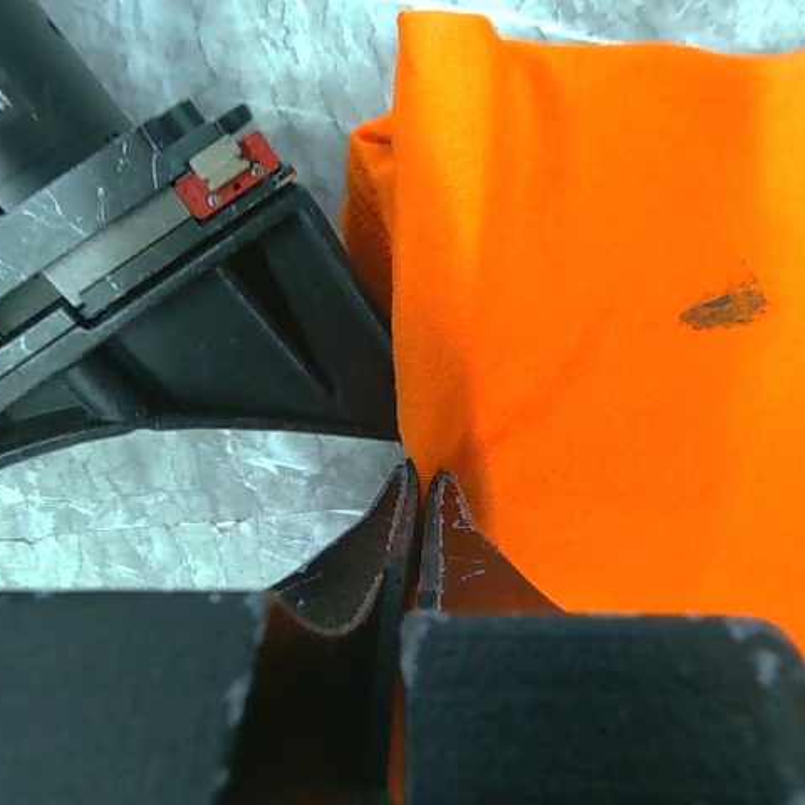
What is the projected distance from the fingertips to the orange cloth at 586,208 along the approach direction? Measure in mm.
70 millimeters.

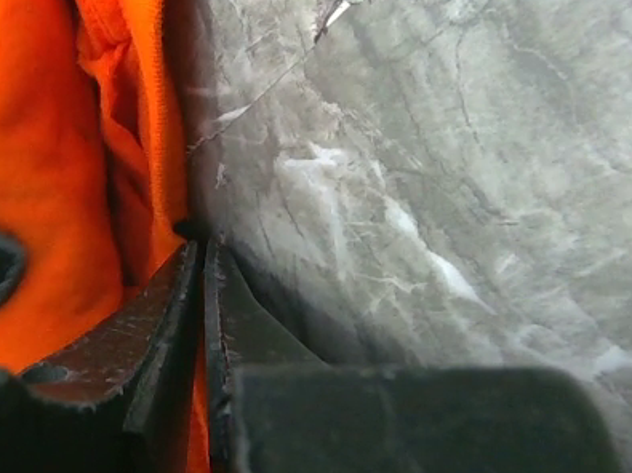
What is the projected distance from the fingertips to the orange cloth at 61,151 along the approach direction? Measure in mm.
18 millimeters.

